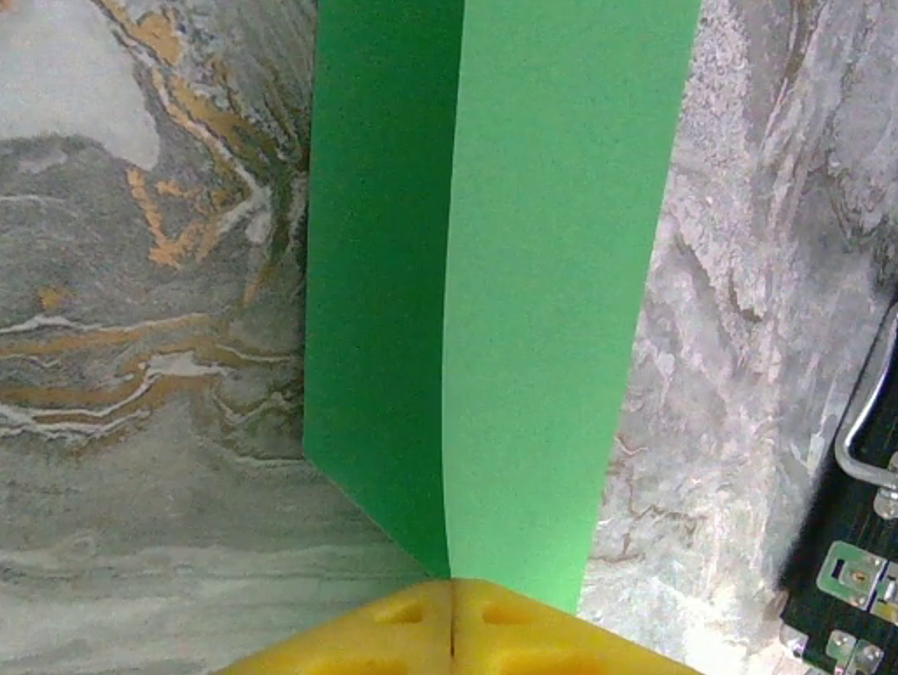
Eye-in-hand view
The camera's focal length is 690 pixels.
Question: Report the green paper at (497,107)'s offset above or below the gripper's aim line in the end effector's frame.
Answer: Move 64 millimetres up.

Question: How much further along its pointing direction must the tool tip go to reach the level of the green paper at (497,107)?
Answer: Looks like 17 millimetres.

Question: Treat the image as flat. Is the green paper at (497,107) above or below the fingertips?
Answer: The green paper at (497,107) appears above the fingertips in the image.

